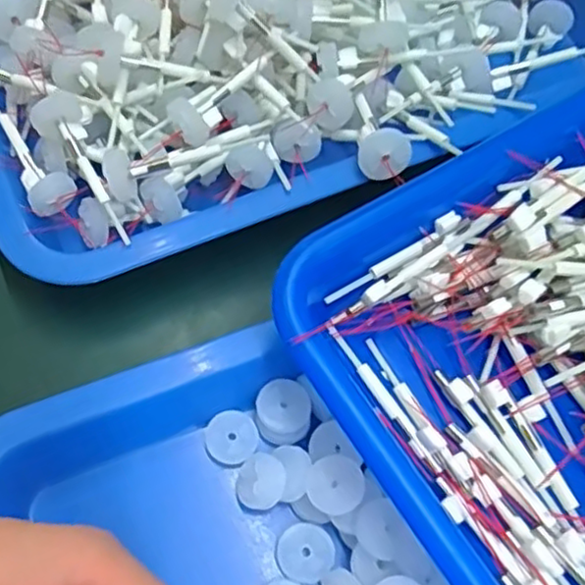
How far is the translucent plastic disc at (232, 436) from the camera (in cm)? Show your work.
Edges: (231, 410), (231, 468)
True size ≈ 2.3 cm
Apparent size = 468 - 410 = 58 px
Focal length ≈ 670 px
Depth = focal length * true size / apparent size = 670 * 2.3 / 58 = 26.6 cm
